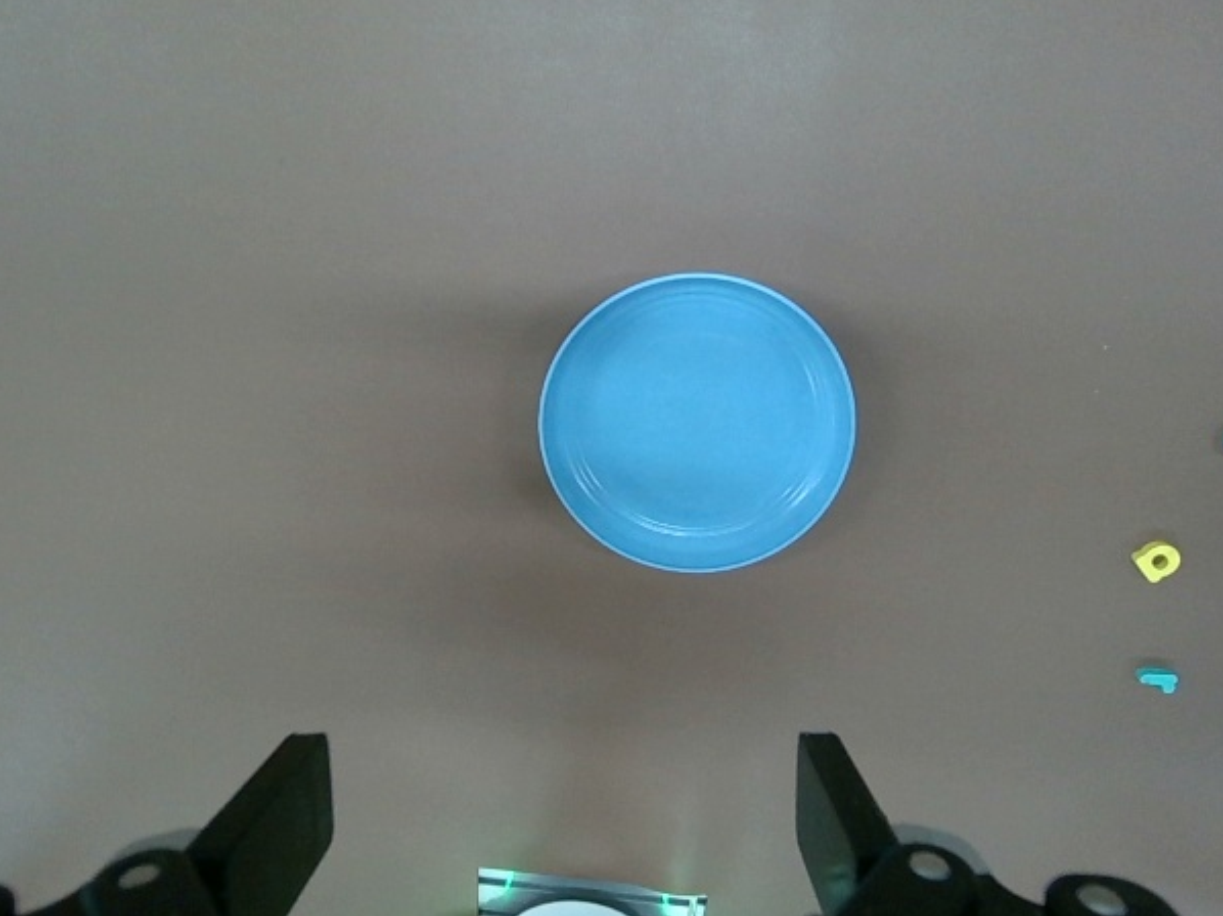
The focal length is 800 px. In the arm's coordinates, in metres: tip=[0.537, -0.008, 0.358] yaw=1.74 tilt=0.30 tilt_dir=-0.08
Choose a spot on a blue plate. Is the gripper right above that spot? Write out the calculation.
Blue plate: at (698, 399)
Spot straight below the gripper: (641, 338)
Offset right in the picture ~ 0.037 m
Offset up in the picture ~ -0.041 m
Picture right, in the arm's axes = (cos(yaw), sin(yaw)) = (cos(1.74), sin(1.74)) = (-0.168, 0.986)
Picture up, in the arm's axes = (-sin(yaw), cos(yaw)) = (-0.986, -0.168)
Move = offset right * picture right + offset up * picture up = 0.037 * (-0.168, 0.986) + (-0.041) * (-0.986, -0.168) = (0.034, 0.043) m
Goal = tip + move = (0.537, -0.008) + (0.034, 0.043) = (0.571, 0.035) m
Length of the move = sqrt(0.034**2 + 0.043**2) = 0.055 m
Lined up (within 0.02 m)? 0.055 >= 0.02, so no
